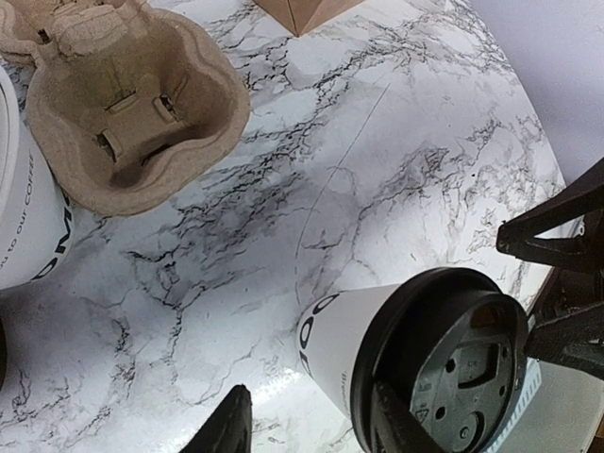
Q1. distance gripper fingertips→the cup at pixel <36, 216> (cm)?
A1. 11.9cm

